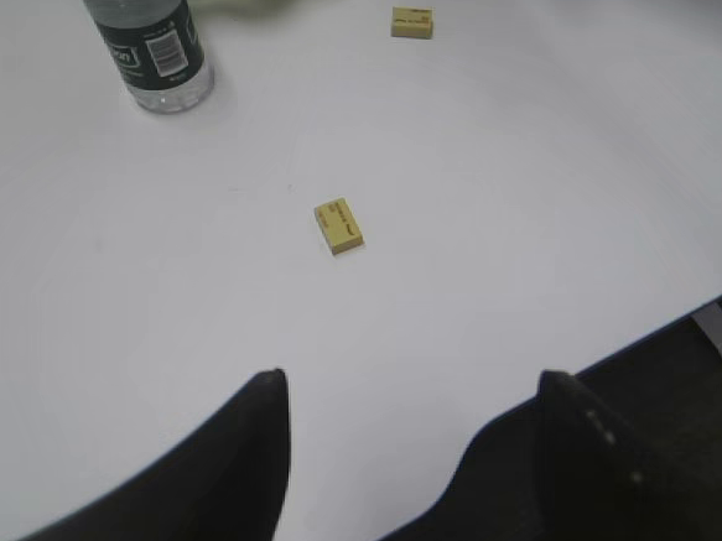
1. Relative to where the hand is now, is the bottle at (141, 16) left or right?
left
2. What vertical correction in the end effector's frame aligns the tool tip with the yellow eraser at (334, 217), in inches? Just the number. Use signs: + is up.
-2
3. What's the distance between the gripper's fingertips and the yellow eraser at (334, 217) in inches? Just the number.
11
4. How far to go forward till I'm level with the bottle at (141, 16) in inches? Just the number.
12
